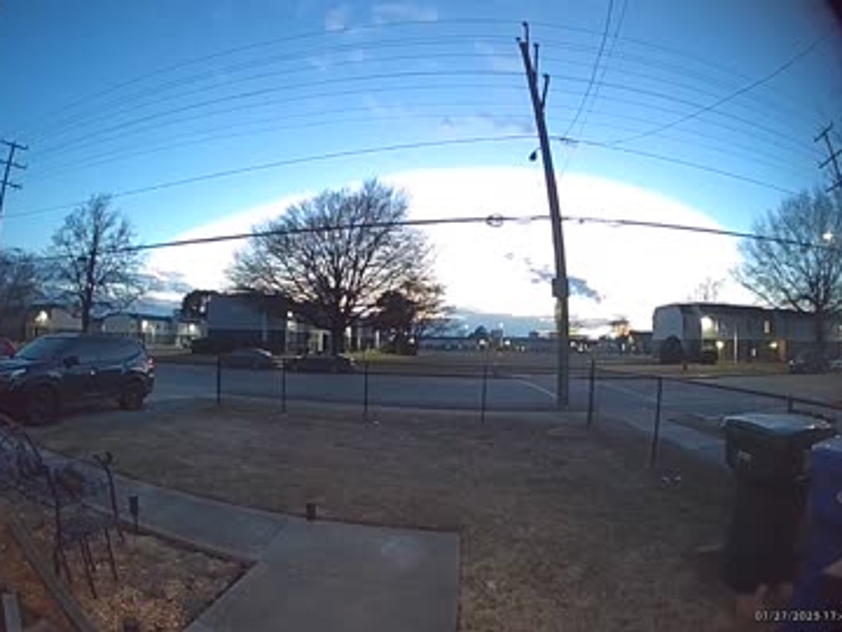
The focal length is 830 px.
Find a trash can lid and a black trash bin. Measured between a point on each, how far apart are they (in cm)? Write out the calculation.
Trash can lid: pixel (777, 422), depth ≈ 490.7 cm
Black trash bin: pixel (768, 495), depth ≈ 479.7 cm
Difference in the image plane ≈ 42.0 cm
Depth difference = 490.7 - 479.7 = 11.0 cm
Total distance = √(difference in the image plane² + depth difference²) = √(42.0² + 11.0²) = 43.4 cm
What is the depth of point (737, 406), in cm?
512.2
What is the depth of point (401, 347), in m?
5.84
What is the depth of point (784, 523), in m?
4.50
